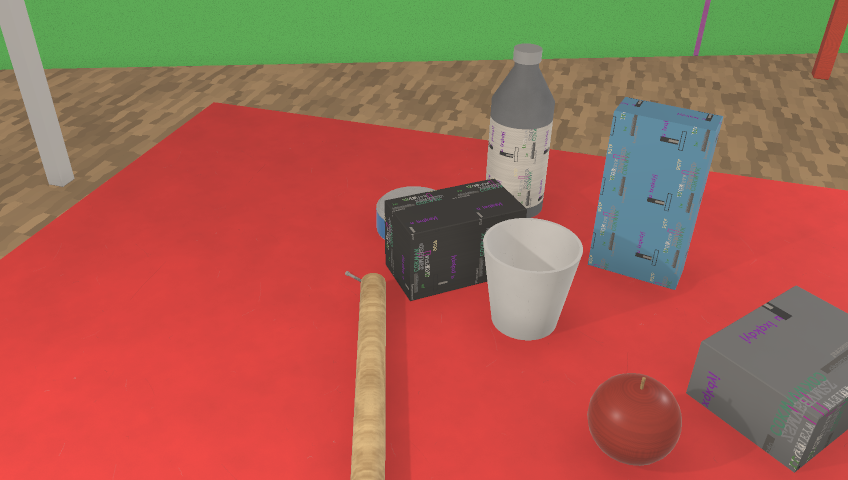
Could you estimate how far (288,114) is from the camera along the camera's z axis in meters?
1.087

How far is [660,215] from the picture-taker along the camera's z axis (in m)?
0.708

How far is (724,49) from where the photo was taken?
12.745ft

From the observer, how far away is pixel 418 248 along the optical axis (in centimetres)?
68.8

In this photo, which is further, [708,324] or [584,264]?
[584,264]

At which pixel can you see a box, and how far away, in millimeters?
[652,189], 699 millimeters

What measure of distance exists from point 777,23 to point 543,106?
11.971 feet

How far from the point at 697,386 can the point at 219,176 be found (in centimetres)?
61.6

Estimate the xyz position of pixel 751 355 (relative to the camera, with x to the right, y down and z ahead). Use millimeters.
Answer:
(258, 91, 574)

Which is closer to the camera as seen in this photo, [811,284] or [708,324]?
[708,324]

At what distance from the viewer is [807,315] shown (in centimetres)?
61.7

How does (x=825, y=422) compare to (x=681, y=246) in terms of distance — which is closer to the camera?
(x=825, y=422)

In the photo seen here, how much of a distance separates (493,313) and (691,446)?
204mm

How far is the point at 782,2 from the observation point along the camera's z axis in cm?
377.3

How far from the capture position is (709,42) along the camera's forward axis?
385.4 centimetres

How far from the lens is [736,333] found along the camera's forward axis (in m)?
0.596

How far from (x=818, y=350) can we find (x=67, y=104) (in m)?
3.324

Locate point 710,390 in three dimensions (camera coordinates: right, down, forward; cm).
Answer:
(23.4, 12.3, 59.6)
